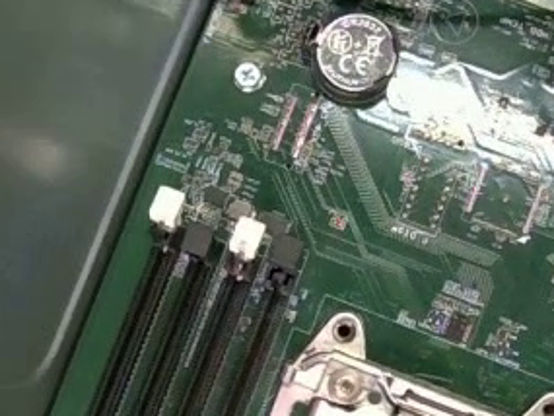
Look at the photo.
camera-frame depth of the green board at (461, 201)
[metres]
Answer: 0.19 m.
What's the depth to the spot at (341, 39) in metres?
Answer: 0.20 m.
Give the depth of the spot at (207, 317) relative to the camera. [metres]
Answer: 0.19 m.
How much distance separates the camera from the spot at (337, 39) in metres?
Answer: 0.20 m.
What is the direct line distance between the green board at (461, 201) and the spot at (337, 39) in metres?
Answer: 0.05 m.
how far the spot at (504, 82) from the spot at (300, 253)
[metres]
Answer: 0.07 m.
